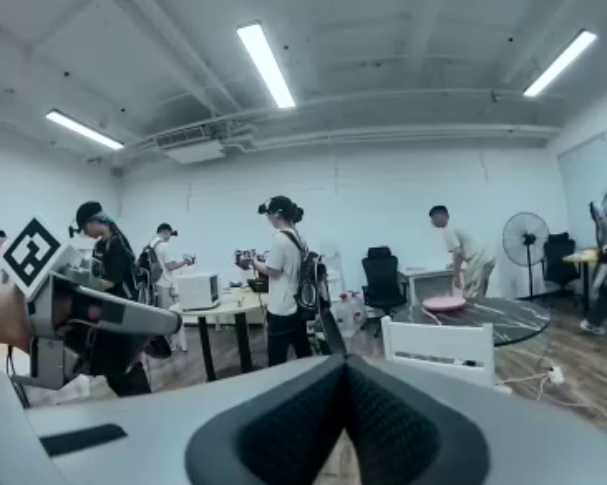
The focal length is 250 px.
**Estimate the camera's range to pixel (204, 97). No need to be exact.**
approx. 3.1 m

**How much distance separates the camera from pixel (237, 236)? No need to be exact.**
approx. 4.0 m

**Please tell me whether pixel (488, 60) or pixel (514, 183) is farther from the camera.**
pixel (514, 183)

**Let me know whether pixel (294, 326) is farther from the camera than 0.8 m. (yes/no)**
yes

